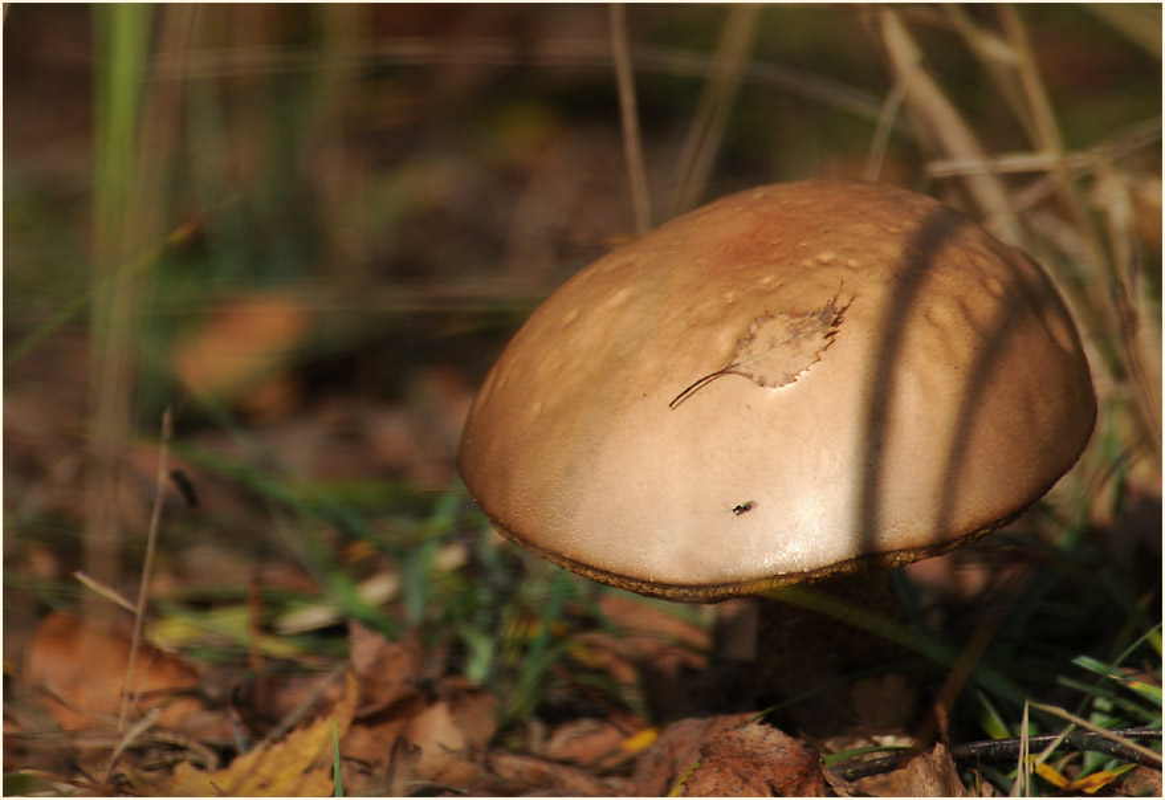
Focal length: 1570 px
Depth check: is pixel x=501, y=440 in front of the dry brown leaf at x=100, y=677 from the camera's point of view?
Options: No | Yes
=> Yes
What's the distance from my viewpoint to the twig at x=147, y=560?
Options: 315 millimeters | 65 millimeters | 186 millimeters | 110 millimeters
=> 315 millimeters
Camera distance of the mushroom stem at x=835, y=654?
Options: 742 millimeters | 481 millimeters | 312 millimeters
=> 312 millimeters
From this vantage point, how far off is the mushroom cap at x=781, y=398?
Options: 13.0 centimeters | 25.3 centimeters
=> 25.3 centimeters
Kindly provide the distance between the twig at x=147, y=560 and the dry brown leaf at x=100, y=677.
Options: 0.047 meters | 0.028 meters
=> 0.047 meters
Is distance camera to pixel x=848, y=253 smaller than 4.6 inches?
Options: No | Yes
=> No
